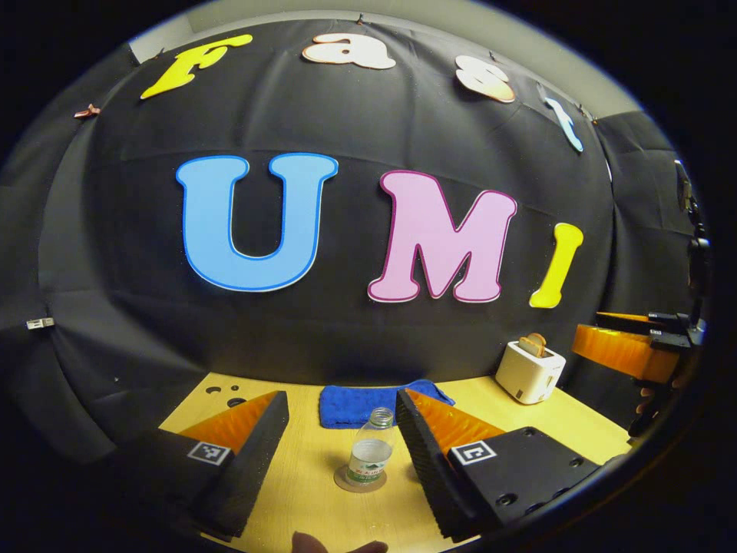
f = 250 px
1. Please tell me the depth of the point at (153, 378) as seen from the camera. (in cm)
Somewhere near 45.6cm.
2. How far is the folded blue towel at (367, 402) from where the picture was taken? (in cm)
56.4cm, roughly.
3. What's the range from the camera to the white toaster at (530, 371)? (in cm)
54.5cm from the camera.
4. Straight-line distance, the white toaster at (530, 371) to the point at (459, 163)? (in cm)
Estimated: 64.9cm.
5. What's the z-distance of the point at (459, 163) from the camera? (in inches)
19.3in or so.
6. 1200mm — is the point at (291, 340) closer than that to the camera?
Yes
